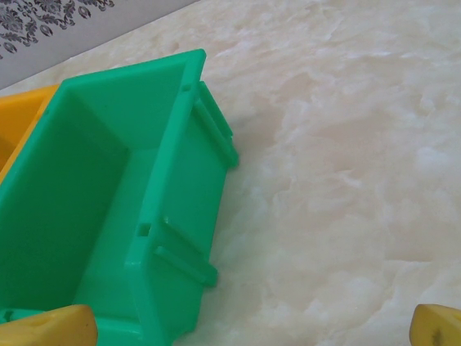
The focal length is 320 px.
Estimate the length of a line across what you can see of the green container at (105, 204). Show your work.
Actual size: about 13.1 cm
Opposite edges: (4, 180), (215, 218)
Size in the image = sqrt((215 - 4)^2 + (218 - 180)^2) = 214 px
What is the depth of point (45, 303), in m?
0.208
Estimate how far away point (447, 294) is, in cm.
16.0
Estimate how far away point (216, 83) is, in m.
0.308
